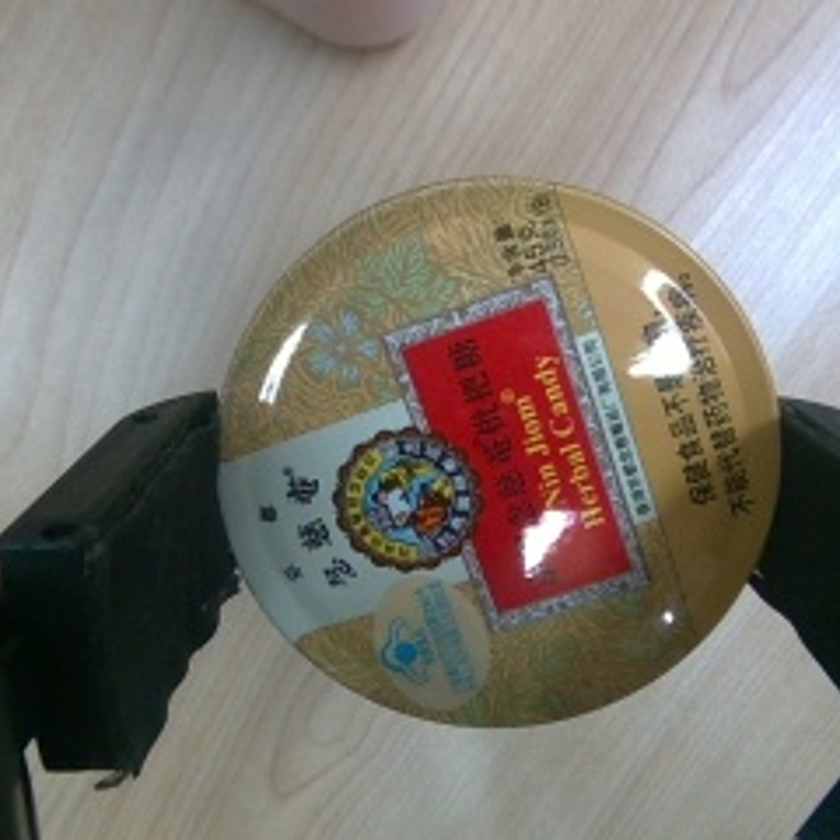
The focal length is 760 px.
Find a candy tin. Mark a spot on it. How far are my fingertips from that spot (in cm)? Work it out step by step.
Where the fingertips would meet: at (484, 471), depth ≈ 11.4 cm
Candy tin: at (498, 446), depth ≈ 8.9 cm
Ahead = object depth - fingertip depth = 8.9 - 11.4 = -2.5 cm
Right of the fingertips ≈ 0.0 cm
Down from the fingertips ≈ -0.4 cm
Total distance = √(ahead² + right² + down²) = √((-2.5)² + 0.0² + (-0.4)²) = 2.5 cm
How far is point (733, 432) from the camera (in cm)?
8.9
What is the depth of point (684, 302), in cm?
8.7
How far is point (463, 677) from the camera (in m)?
0.094
